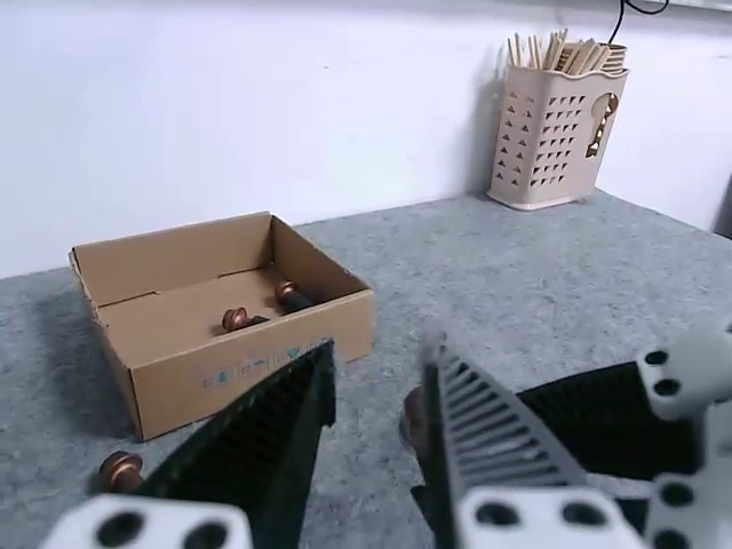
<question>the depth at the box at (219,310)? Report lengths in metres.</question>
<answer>0.387m</answer>
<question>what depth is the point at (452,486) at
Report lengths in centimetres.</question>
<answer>9.1cm</answer>
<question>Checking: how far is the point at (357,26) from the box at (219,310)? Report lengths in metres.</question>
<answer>0.300m</answer>
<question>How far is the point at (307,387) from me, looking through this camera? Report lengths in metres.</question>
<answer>0.110m</answer>
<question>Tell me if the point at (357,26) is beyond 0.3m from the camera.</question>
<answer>yep</answer>
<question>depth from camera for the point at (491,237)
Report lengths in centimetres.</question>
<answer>54.6cm</answer>
